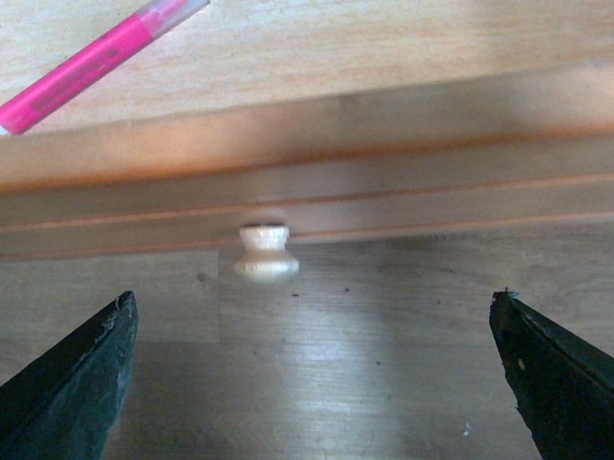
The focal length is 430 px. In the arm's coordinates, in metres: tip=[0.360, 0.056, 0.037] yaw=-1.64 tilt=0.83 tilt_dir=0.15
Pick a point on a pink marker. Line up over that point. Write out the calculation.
Pink marker: pixel (86, 56)
Spot straight below the gripper: (356, 324)
Error right in the picture ≈ -0.121 m
Error up in the picture ≈ 0.128 m
Picture right, in the arm's axes = (cos(yaw), sin(yaw)) = (cos(-1.64), sin(-1.64)) = (-0.069, -0.998)
Picture up, in the arm's axes = (-sin(yaw), cos(yaw)) = (0.998, -0.069)
Move = error right × picture right + error up × picture up = -0.121 × (-0.069, -0.998) + 0.128 × (0.998, -0.069) = (0.136, 0.112) m
Goal = tip + move = (0.360, 0.056) + (0.136, 0.112) = (0.496, 0.168) m
Distance to move = √(0.136² + 0.112²) = 0.176 m
Lined up already (within 0.02 m)? 0.176 ≥ 0.02, so no
